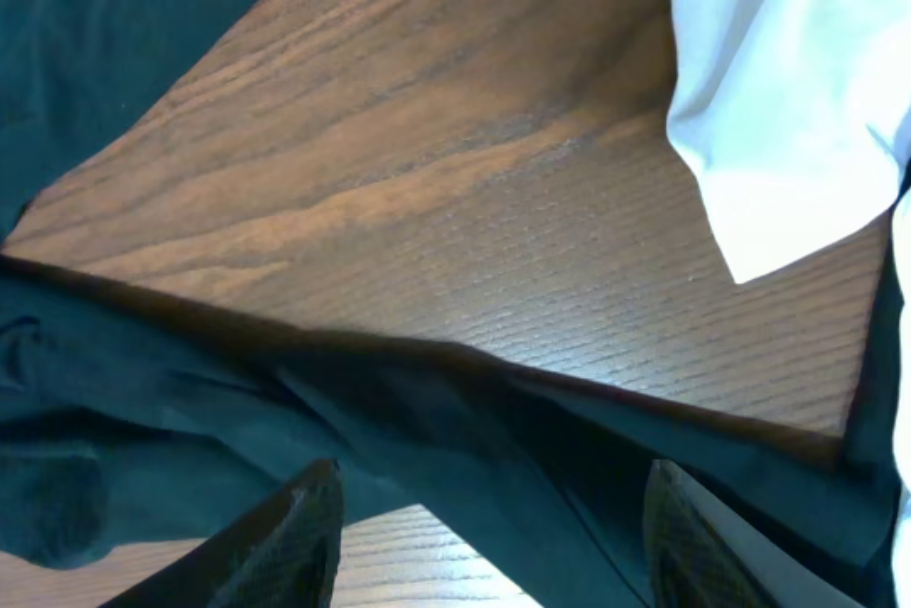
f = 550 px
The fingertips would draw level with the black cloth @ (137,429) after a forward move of 14.5 centimetres.
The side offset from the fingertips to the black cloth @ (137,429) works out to 17.8 centimetres to the left.
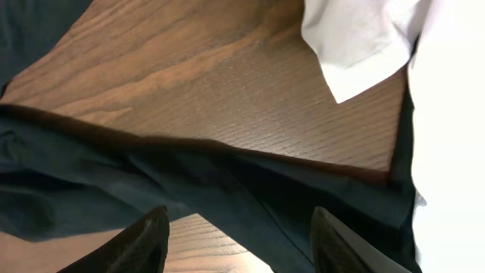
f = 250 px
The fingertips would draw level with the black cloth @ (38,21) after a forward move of 18.3 centimetres.
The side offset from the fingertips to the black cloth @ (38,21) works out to 19.4 centimetres to the left.
